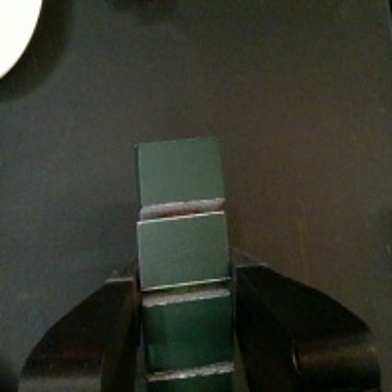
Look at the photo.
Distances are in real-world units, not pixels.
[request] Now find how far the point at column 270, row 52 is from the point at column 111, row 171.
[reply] About 12.5 centimetres
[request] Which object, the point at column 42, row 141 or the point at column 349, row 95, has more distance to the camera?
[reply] The point at column 349, row 95
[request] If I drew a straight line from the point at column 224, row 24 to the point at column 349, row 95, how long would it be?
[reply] About 9.7 centimetres
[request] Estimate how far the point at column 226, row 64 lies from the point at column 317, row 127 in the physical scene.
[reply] About 7.1 centimetres
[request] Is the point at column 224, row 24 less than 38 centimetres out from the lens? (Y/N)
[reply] Y
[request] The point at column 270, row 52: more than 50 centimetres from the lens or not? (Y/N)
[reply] N
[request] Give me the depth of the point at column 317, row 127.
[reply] About 22.2 centimetres
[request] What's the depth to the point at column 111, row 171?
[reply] About 19.3 centimetres
